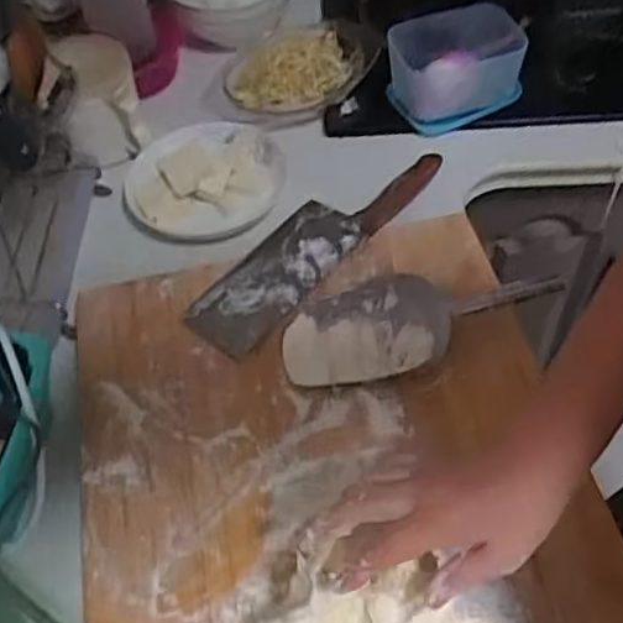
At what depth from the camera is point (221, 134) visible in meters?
0.857

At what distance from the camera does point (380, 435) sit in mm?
610

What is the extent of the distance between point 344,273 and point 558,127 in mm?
342

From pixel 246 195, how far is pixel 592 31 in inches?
19.10

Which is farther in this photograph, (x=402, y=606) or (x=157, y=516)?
(x=157, y=516)

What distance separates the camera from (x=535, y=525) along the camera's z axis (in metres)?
0.387

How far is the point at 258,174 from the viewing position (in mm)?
861

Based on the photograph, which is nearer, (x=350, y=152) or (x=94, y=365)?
(x=94, y=365)

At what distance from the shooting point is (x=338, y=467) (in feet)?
1.935

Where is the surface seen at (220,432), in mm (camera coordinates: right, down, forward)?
(-79, 105, 624)

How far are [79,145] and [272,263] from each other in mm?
287

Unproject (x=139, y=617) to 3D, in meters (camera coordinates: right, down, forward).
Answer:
(-0.129, 0.228, 0.529)

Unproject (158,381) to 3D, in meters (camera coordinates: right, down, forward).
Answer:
(-0.139, 0.064, 0.658)

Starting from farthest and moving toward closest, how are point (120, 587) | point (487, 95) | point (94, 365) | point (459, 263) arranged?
point (487, 95) → point (459, 263) → point (94, 365) → point (120, 587)

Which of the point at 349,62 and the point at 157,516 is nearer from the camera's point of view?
the point at 157,516

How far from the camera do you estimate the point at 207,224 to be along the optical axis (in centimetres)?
78.8

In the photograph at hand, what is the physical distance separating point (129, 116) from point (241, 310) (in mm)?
287

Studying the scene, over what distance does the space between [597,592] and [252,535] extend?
0.259 metres

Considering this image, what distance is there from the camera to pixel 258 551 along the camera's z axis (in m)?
0.565

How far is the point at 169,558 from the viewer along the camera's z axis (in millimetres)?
553

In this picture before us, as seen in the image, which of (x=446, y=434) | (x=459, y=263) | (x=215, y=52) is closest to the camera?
(x=446, y=434)

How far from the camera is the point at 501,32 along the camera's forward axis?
95.8 cm

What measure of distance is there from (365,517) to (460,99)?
61.4cm
